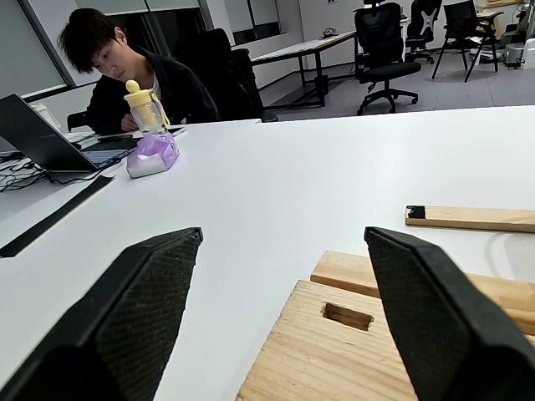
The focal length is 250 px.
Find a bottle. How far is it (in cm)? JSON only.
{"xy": [149, 116], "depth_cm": 75.1}
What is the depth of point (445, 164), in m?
0.377
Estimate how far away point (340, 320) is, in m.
0.205
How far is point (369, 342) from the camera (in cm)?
17.6
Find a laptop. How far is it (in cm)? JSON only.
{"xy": [58, 148], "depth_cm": 68.2}
